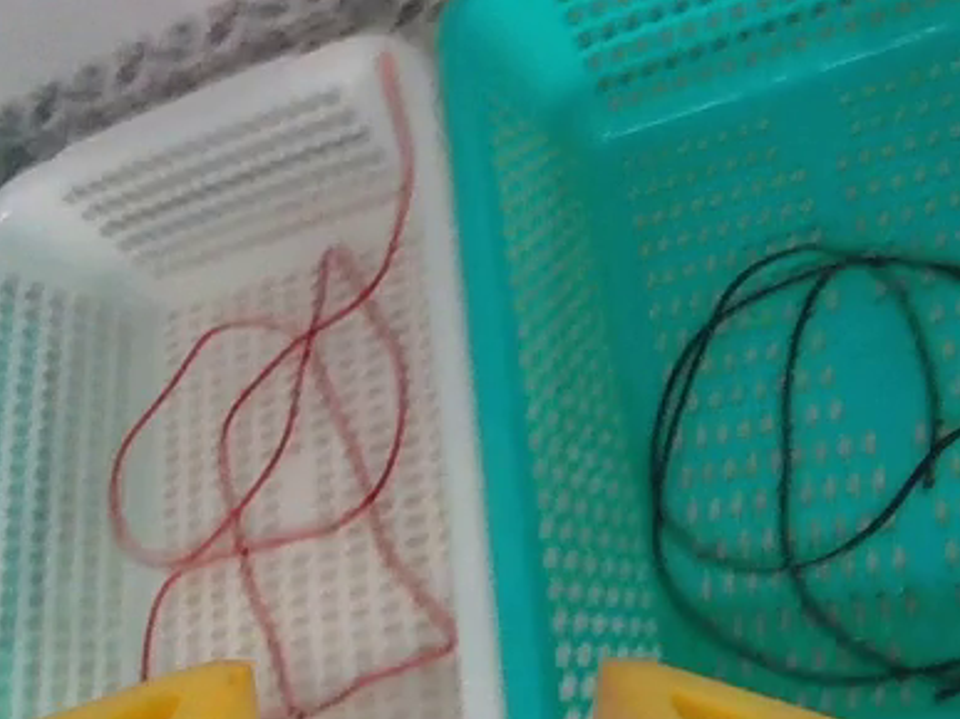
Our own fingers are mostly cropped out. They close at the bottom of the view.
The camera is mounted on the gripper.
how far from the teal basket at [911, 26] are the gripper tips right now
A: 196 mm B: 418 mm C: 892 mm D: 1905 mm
B

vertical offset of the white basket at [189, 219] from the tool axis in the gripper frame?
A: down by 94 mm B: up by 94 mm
A

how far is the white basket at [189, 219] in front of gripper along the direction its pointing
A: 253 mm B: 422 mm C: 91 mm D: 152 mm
B

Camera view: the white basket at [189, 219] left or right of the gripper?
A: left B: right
A

